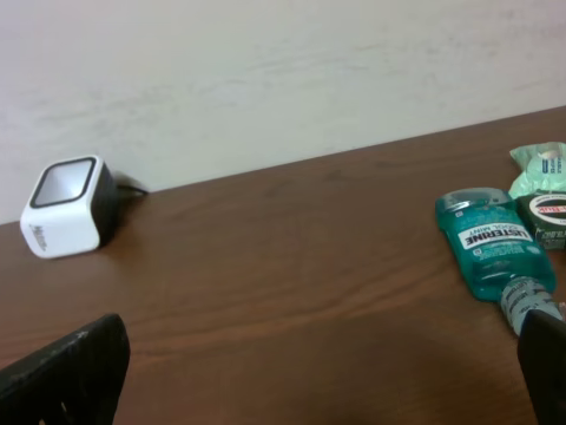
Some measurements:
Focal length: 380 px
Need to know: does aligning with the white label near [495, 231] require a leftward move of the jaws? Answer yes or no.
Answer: No
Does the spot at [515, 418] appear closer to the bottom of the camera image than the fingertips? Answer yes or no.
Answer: Yes
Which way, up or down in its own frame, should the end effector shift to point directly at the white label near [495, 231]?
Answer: down
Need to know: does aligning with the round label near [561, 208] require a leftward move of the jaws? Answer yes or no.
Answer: No
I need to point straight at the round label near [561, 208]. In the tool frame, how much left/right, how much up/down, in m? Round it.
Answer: 0.23 to the right, 0.08 down
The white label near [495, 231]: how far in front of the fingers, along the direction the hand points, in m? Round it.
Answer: 0.23
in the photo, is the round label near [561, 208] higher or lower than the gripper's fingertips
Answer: Higher
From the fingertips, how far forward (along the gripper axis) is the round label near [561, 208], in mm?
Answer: 265
